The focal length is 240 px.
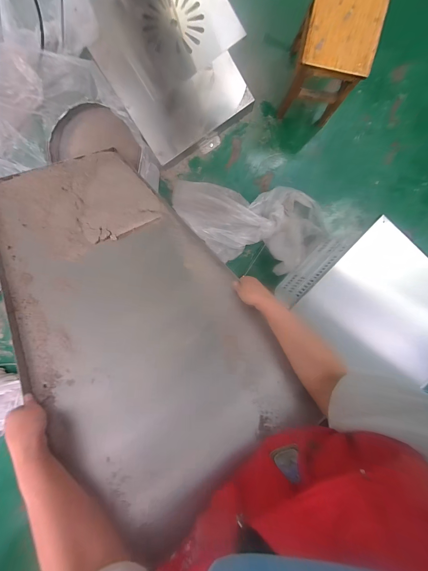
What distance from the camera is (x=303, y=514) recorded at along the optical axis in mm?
149

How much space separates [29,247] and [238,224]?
2.641 ft

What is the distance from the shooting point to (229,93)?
1.01m

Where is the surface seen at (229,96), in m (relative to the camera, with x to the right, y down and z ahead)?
(0.067, -0.810, 1.013)

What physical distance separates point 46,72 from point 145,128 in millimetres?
448

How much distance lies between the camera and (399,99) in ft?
3.28

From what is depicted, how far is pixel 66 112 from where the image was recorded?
1.03 metres

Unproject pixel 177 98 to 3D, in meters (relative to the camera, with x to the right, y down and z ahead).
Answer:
(-0.163, -0.835, 1.057)

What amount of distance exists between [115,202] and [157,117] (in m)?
0.58

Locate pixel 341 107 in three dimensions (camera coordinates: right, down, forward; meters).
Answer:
(0.623, -0.868, 1.150)

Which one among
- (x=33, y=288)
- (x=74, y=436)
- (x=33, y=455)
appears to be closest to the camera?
(x=33, y=455)

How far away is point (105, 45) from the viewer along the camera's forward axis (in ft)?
3.14

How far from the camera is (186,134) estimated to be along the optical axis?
1.11m

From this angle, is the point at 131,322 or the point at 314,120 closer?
the point at 131,322

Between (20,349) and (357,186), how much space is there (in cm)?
138.6

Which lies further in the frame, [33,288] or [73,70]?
[73,70]

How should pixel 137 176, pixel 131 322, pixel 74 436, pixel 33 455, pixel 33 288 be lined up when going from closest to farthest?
1. pixel 33 455
2. pixel 74 436
3. pixel 131 322
4. pixel 33 288
5. pixel 137 176

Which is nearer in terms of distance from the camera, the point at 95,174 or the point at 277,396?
the point at 277,396

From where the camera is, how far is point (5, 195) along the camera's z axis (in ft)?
2.78

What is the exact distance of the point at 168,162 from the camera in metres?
1.05

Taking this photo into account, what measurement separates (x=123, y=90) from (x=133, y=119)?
120 millimetres

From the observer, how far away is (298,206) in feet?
3.64

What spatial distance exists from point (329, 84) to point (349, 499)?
60.74 inches
